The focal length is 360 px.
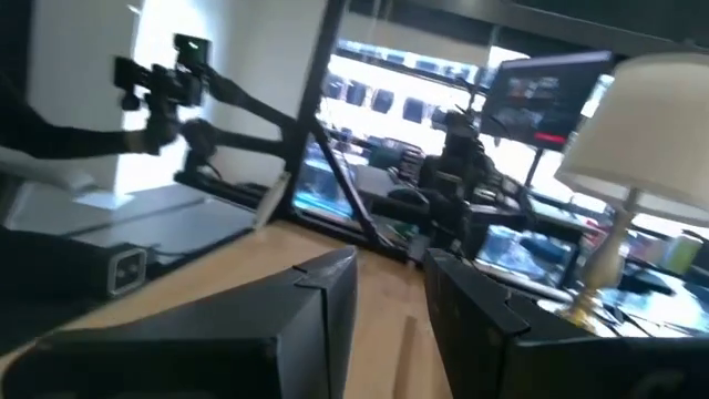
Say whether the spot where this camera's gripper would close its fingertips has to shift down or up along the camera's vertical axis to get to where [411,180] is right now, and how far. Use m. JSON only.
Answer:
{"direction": "up", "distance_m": 0.057}

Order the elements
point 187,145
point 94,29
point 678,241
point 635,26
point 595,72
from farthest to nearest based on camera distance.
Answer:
point 678,241, point 94,29, point 635,26, point 595,72, point 187,145

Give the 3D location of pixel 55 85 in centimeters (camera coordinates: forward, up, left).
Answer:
(173.9, 56.4, 148.9)

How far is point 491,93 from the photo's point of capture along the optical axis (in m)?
1.477

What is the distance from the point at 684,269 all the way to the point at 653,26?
80.05 inches

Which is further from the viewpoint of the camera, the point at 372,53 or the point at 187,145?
the point at 372,53

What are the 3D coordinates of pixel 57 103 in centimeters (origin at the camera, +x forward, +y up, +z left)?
(175.8, 48.3, 150.0)

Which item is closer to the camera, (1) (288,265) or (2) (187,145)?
(1) (288,265)

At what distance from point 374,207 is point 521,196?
354mm

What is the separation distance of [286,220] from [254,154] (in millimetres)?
178

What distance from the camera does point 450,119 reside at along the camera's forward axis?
0.671 meters

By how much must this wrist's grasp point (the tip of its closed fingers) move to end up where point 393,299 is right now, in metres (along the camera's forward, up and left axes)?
(0.485, -0.144, -0.045)

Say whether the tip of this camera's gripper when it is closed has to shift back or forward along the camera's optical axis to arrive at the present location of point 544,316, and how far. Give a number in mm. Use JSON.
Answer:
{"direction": "back", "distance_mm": 44}

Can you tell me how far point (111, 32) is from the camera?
1.694 m

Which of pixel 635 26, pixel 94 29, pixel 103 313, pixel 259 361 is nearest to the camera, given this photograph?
pixel 259 361

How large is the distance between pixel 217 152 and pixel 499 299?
2.833 feet

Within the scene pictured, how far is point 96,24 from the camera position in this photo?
5.529ft

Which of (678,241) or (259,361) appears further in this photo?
(678,241)

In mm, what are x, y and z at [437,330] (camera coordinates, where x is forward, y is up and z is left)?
(93, -34, -20)

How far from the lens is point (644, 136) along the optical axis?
1.681ft

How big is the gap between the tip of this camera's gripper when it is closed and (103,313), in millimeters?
390

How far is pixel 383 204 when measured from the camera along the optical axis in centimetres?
81.0

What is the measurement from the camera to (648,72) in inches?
20.78

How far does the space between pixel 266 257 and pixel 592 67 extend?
1140mm

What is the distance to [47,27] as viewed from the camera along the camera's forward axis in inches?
66.12

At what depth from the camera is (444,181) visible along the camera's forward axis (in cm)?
63.8

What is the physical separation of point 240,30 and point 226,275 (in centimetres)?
190.9
